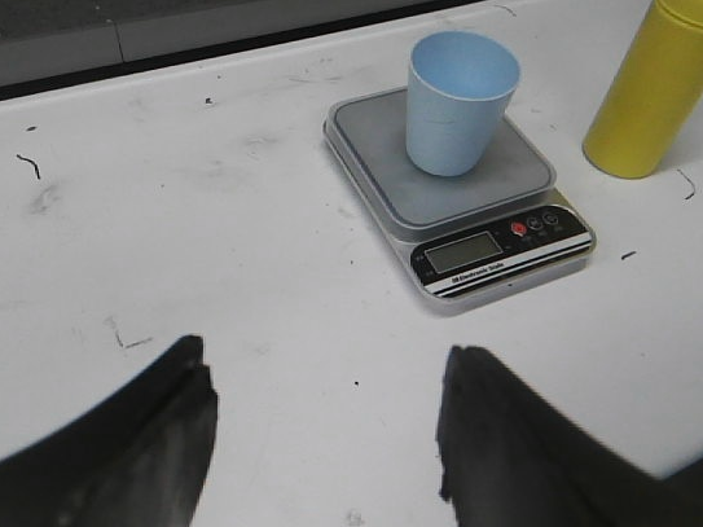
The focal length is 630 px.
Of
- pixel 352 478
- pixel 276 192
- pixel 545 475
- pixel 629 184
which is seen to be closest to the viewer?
pixel 545 475

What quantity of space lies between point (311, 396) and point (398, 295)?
0.099 metres

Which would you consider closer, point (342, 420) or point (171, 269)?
point (342, 420)

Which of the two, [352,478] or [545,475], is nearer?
[545,475]

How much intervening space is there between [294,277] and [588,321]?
210 millimetres

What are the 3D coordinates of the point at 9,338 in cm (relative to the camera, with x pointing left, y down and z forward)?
(21.9, 4.8, 40.9)

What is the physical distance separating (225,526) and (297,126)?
0.334 m

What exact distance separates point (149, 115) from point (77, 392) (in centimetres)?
26.0

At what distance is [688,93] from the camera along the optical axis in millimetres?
475

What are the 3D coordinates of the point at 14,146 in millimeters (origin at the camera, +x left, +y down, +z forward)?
(273, -95, 512)

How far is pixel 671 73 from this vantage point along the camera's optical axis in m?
0.464

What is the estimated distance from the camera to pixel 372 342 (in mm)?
429

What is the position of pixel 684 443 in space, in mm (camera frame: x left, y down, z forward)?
(-205, 111, 403)

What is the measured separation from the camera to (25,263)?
445 millimetres

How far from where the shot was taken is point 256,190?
1.655 ft

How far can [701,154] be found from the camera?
0.576 metres

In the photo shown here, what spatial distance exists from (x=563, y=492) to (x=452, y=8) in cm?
69.4

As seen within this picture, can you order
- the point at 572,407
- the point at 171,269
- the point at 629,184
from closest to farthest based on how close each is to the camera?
the point at 572,407 < the point at 171,269 < the point at 629,184

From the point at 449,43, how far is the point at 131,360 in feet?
1.002

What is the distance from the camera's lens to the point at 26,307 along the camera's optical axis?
424mm

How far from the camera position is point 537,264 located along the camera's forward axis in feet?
1.492

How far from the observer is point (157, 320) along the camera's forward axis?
426 mm

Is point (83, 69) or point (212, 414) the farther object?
point (83, 69)
